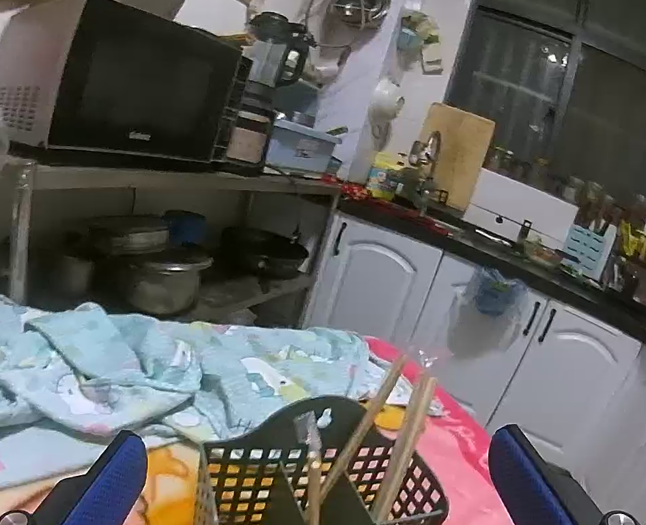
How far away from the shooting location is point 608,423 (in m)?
1.185

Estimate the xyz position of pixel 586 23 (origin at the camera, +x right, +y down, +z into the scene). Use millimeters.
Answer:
(1372, -1322, 1642)

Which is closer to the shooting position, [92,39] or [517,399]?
[92,39]

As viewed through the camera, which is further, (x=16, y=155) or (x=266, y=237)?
(x=266, y=237)

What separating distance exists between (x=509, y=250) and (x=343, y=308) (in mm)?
712

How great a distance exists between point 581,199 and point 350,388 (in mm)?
1688

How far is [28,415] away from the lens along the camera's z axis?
32.1 cm

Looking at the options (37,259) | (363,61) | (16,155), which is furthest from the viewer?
(363,61)

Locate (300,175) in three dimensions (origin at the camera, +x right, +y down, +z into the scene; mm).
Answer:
(-72, -293, 1388)

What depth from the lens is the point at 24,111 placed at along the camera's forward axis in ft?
1.783

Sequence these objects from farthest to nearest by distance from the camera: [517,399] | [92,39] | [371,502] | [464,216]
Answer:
[464,216]
[517,399]
[92,39]
[371,502]

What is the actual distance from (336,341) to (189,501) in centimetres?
41.6

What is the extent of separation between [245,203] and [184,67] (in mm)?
986

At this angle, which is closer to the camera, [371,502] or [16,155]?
[371,502]

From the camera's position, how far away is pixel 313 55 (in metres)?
1.710

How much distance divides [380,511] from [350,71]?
179.5 cm

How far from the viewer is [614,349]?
119.8cm

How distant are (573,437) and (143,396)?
153.4cm

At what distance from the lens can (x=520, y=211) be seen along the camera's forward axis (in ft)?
5.896

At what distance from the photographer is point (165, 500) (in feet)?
1.034

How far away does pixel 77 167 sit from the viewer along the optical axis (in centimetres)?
58.5

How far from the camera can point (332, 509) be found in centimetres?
28.4

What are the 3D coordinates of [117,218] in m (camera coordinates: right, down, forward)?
(-0.508, -0.122, 0.961)
